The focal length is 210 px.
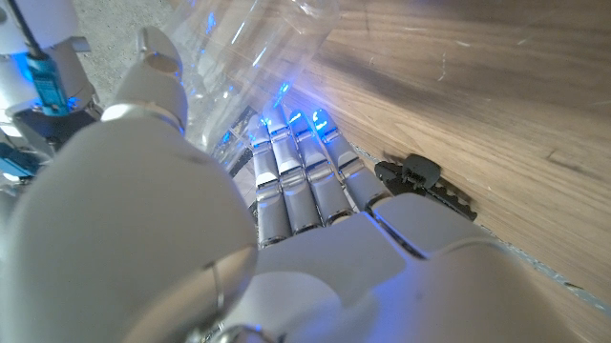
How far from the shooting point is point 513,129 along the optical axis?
12.6 centimetres

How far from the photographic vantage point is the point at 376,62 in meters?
0.17

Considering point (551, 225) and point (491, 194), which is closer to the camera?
point (551, 225)

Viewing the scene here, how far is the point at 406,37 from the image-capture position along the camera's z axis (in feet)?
0.45

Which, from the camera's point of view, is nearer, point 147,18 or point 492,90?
point 492,90

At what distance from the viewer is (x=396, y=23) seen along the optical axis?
0.440 feet

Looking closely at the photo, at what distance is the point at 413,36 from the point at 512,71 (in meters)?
0.05

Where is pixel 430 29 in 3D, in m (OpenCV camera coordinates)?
(0.074, -0.077, 0.121)

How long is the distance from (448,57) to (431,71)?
0.61 inches

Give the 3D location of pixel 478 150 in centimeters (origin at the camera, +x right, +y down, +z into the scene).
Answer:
(13.0, -1.8, 15.6)

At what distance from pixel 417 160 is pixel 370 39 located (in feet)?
0.39

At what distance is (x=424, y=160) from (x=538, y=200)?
8.2 centimetres

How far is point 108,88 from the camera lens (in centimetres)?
67.0

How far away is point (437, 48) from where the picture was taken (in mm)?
125

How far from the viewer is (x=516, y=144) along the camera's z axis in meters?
0.13

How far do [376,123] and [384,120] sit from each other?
1.7cm

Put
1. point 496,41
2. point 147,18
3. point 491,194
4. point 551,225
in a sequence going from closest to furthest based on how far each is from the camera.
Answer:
point 496,41, point 551,225, point 491,194, point 147,18

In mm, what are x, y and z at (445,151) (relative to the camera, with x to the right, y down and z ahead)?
(125, -19, 185)

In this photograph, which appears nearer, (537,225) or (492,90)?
(492,90)

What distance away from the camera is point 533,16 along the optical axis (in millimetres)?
87

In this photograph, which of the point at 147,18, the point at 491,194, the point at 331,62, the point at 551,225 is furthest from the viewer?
the point at 147,18

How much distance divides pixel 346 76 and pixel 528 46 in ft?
0.46

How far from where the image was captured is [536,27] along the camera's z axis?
89 mm
